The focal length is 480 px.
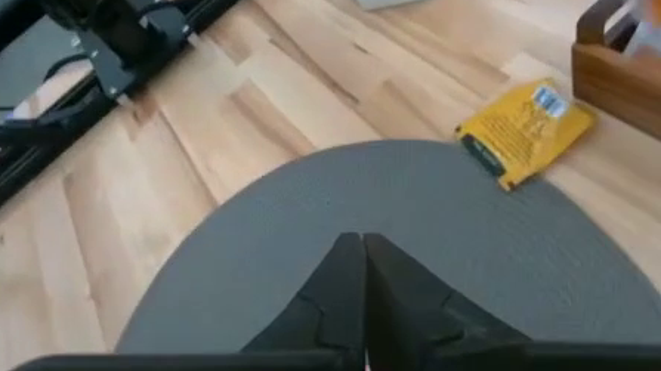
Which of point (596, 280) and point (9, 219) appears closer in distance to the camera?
point (596, 280)

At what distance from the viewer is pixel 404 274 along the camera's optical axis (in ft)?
0.273

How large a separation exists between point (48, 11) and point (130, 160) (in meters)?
0.179

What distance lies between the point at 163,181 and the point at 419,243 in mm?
260

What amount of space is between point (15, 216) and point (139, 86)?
0.659 feet

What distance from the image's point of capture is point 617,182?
282mm

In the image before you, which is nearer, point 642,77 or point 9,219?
point 642,77

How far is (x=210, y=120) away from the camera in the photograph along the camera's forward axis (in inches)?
18.43

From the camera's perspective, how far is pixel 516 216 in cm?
29.5

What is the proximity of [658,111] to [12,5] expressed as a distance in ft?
2.841

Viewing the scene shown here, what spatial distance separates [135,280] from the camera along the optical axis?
1.315ft

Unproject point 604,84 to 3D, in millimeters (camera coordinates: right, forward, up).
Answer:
(163, 287, 60)

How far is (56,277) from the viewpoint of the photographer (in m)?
0.444

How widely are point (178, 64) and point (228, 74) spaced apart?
0.090 m

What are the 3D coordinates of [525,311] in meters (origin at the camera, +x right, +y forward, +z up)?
(0.106, 0.266, -0.069)

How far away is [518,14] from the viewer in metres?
0.377

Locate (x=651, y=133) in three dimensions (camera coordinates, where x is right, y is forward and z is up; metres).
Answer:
(0.188, 0.285, 0.031)

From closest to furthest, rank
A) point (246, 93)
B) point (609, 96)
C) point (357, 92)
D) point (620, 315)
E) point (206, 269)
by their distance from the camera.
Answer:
point (620, 315) < point (609, 96) < point (206, 269) < point (357, 92) < point (246, 93)

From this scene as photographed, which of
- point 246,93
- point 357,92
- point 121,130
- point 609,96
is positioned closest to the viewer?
point 609,96

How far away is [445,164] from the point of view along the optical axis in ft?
1.093

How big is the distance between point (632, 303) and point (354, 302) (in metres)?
0.235

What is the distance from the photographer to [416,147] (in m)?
0.351

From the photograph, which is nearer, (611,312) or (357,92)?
(611,312)
